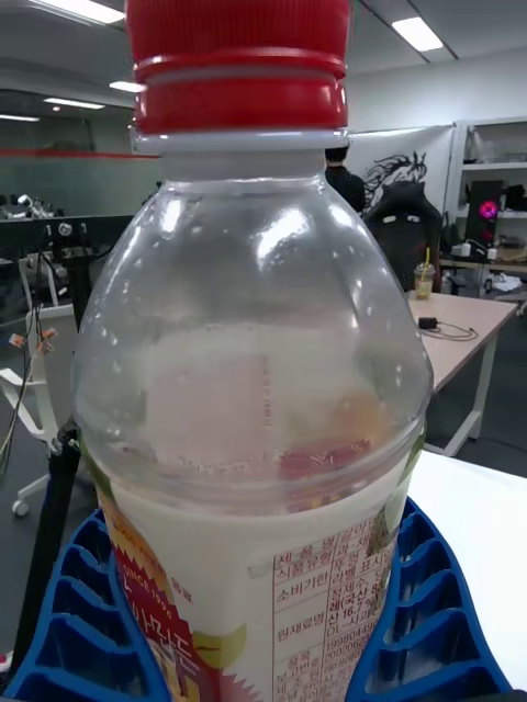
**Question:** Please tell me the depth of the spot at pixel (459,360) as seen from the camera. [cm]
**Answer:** 139.6 cm or so.

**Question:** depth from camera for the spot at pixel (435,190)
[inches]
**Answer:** Close to 207.0 in.

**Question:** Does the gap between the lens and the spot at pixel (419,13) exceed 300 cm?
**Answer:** Yes.

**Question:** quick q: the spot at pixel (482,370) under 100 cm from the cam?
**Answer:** No.

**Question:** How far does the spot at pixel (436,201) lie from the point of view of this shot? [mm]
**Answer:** Estimated at 5280 mm.

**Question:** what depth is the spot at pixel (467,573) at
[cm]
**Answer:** Approximately 54.0 cm.

